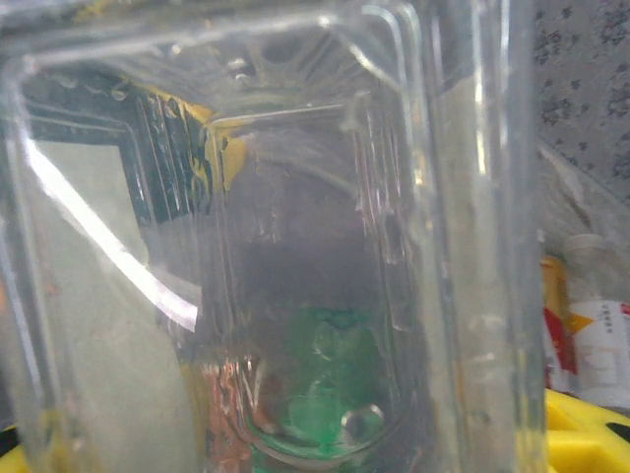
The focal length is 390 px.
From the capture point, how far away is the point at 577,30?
1.467ft

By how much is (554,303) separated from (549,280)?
0.024 m

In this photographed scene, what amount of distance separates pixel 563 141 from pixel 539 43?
5.45 inches

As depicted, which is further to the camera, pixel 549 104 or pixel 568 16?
pixel 549 104

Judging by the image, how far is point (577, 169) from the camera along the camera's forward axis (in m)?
0.524

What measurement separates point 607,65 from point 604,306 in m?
0.281

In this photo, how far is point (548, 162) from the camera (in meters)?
0.531

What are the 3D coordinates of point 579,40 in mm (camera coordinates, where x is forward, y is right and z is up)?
(453, 313, 233)

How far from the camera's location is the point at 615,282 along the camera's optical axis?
0.455m

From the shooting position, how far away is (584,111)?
0.493 metres

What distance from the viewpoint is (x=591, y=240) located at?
43.0 centimetres

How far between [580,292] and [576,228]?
122mm

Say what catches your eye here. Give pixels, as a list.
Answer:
- clear bottle [296, 246]

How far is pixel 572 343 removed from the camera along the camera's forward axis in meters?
0.378

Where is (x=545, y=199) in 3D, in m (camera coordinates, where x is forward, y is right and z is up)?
(0.506, 0.305, 0.050)

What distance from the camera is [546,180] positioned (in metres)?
0.518

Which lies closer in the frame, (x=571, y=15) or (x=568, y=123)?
(x=571, y=15)
